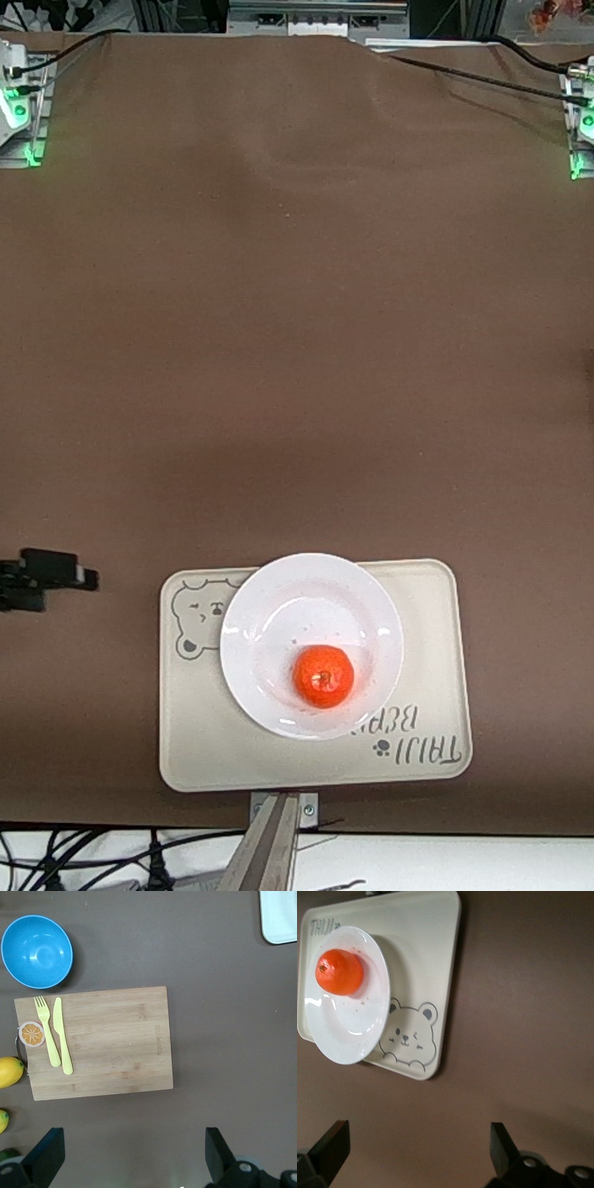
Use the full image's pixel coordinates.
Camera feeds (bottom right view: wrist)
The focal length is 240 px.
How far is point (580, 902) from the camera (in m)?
0.240
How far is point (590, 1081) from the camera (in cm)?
24.4
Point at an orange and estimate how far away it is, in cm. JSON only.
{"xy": [338, 972], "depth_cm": 37.4}
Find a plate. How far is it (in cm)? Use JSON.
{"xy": [353, 1036], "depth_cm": 44.0}
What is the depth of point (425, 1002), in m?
0.349
